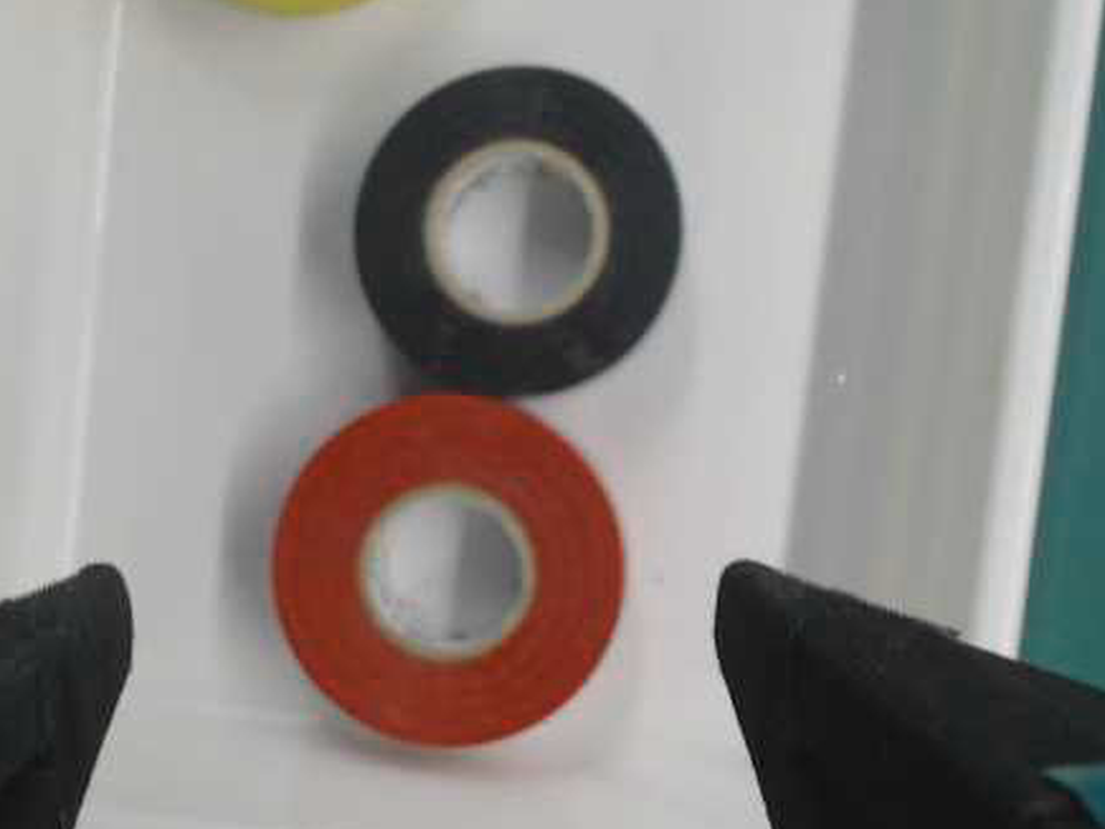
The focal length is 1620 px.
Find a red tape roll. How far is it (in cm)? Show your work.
Position in the image: (480, 449)
Endpoints: (448, 396), (448, 746)
Size in pixels = 746 − 396 = 350 px
Physical size ≈ 7.2 cm
Distance = focal length × physical size / size in pixels = 1620 × 7.2 / 350 = 33.3 cm
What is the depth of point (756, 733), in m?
0.152
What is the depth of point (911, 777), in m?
0.110
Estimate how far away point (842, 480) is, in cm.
34.3
